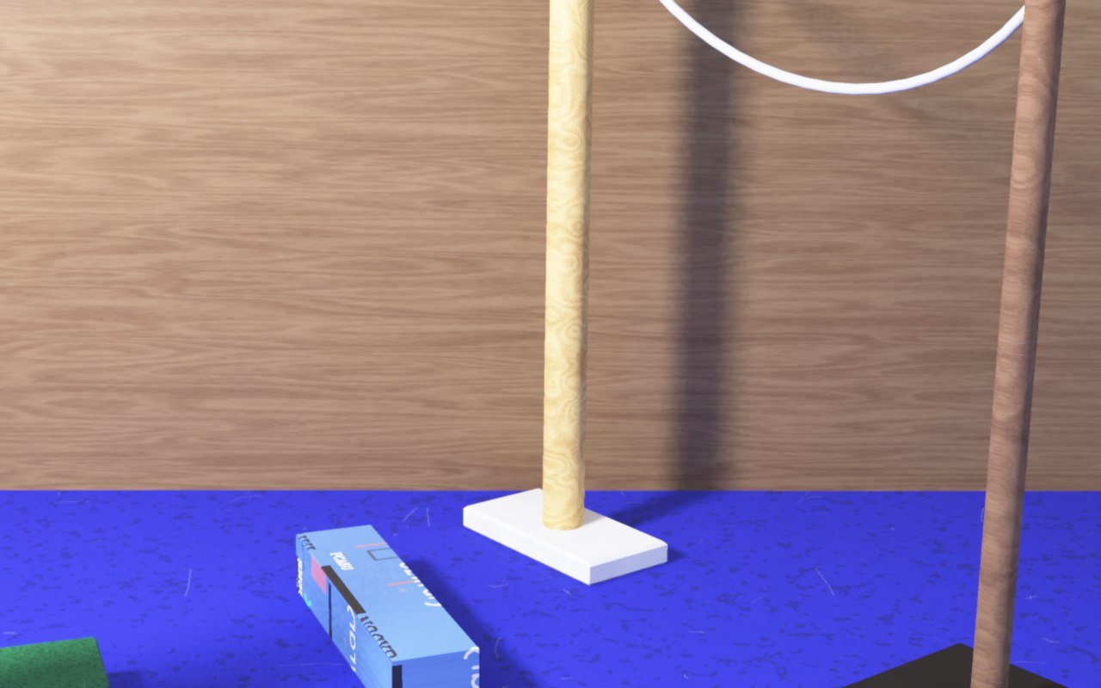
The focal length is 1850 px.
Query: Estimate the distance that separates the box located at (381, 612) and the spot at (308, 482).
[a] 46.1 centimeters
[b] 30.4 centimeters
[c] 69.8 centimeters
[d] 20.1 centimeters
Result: b
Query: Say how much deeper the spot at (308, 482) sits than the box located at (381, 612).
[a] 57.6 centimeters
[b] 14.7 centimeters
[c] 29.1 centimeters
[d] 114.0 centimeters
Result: c
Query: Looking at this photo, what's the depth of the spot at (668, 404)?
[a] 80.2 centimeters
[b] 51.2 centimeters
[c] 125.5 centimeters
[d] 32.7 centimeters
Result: c
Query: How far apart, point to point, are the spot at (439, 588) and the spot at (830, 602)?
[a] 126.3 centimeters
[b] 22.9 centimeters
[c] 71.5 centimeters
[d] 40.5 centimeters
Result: b
